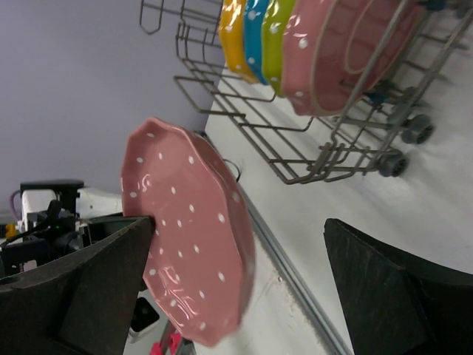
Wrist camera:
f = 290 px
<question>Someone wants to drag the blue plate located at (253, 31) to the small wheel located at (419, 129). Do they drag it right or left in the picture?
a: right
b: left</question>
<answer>a: right</answer>
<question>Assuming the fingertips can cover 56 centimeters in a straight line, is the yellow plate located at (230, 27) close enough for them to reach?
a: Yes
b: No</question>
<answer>a: Yes</answer>
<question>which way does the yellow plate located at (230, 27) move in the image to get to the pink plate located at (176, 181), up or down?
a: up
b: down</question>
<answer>b: down</answer>
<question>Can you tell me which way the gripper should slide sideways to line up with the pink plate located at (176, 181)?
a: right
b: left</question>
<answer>b: left</answer>
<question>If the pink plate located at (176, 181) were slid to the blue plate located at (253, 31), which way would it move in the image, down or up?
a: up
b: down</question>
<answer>a: up</answer>
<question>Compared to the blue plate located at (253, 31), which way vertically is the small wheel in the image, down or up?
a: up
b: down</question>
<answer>b: down</answer>
